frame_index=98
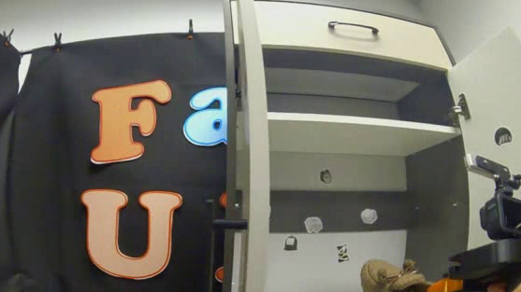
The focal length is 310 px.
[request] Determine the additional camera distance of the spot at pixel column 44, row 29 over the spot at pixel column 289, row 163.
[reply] 26.4 cm.
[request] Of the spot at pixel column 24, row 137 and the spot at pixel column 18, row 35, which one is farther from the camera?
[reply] The spot at pixel column 18, row 35.
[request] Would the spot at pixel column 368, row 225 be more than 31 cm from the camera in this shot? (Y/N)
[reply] Y.
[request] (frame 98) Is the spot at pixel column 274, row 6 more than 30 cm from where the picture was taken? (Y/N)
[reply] Y.
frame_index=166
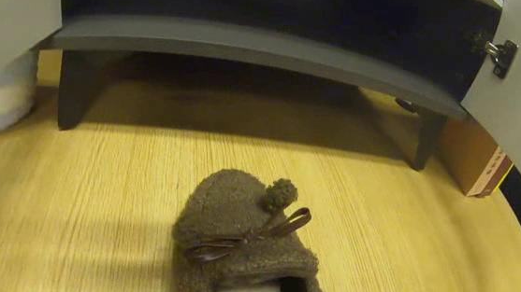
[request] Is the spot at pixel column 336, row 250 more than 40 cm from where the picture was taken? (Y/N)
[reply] N.
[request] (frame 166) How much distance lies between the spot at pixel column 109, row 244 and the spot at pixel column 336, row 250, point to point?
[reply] 17.3 cm.
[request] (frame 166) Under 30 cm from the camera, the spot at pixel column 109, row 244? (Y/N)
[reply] Y.
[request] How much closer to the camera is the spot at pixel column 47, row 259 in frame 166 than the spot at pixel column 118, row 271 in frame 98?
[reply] 60.5 cm.
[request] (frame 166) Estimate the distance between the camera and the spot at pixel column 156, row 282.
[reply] 15.9 cm.
